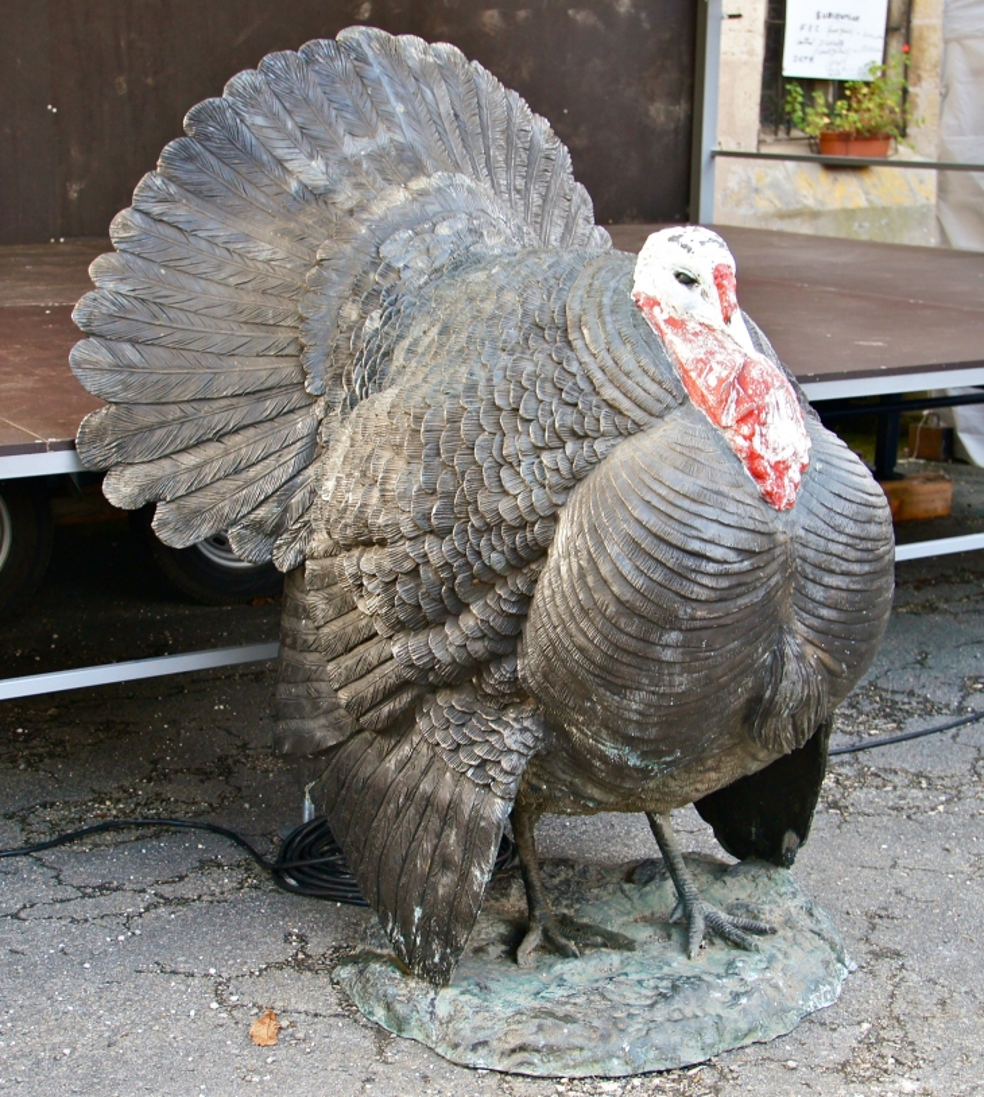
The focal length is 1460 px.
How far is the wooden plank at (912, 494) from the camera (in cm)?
603.9
